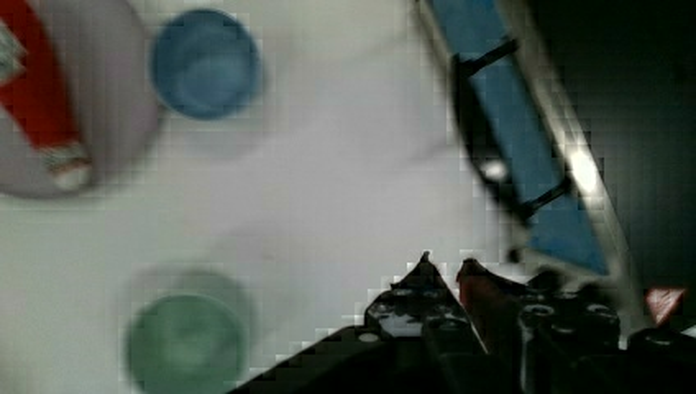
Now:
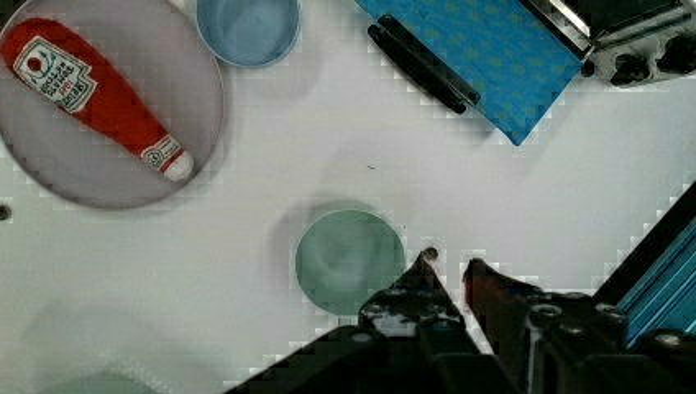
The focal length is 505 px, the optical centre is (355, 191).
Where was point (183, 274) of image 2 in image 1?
[284, 59]
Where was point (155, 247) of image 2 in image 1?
[269, 17]
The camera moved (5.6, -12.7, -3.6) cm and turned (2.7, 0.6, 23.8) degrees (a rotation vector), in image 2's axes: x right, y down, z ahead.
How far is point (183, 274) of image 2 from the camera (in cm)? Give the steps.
Match in image 1: (284, 59)
Lens distortion: small
With the camera's turn undone = (284, 59) rotated by (-2.7, -0.6, -23.8) degrees = (237, 124)
Disparity in y = 124 - 274 = -150 px
Pixels from centre = 124 - 191 = -67 px
Depth = (focal length · move down - pixels from centre · move ahead) / disparity = (505 · (-12.7) - (-67) · (-3.6)) / (-150) = (-6413.5 - 241.2) / (-150) = -6654.7 / (-150) = 44.4 cm
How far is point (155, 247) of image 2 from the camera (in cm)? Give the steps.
Match in image 1: (269, 17)
Lens distortion: small
With the camera's turn undone = (269, 17) rotated by (-2.7, -0.6, -23.8) degrees = (207, 92)
Disparity in y = 92 - 247 = -155 px
Pixels from centre = 92 - 191 = -99 px
Depth = (focal length · move down - pixels from centre · move ahead) / disparity = (505 · (-12.7) - (-99) · (-3.6)) / (-155) = (-6413.5 - 356.4) / (-155) = -6769.9 / (-155) = 43.7 cm
